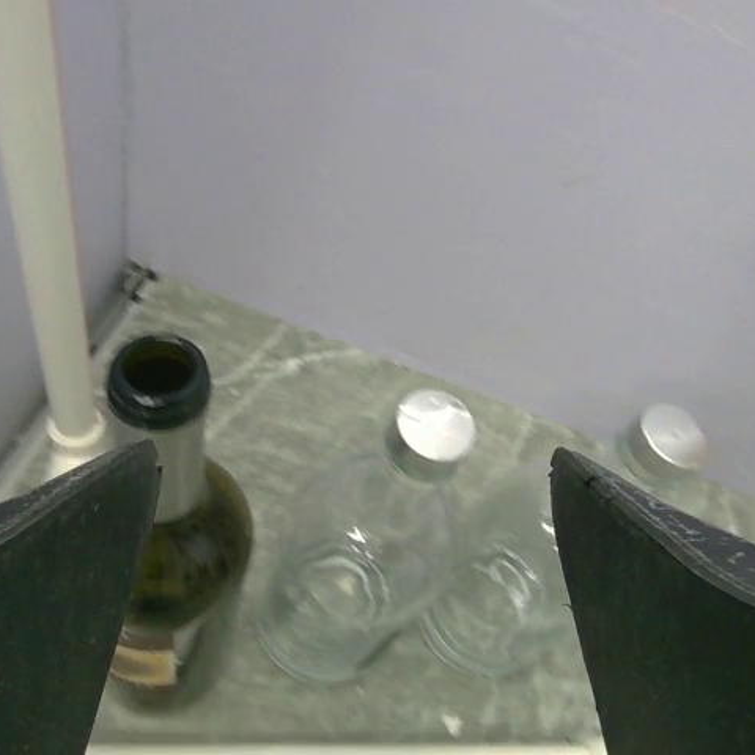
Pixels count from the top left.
### How far must the arm move sideways so the gripper is aligned with the white pipe at pixel 27,134? Use cm.
Best guess: 12.7 centimeters to the left.

### Ignoring left-right and up-down, how far ahead of the fingers along the gripper's axis is the white pipe at pixel 27,134? Use cm.
14.8 centimeters.

### Which way, and how far, should the hand shift sideways to be centered on the dark green wine bottle? Use cm.
5.9 centimeters to the left.

### find the forward offset of the dark green wine bottle from the fingertips along the approach axis
Use cm.
About 4.1 centimeters.

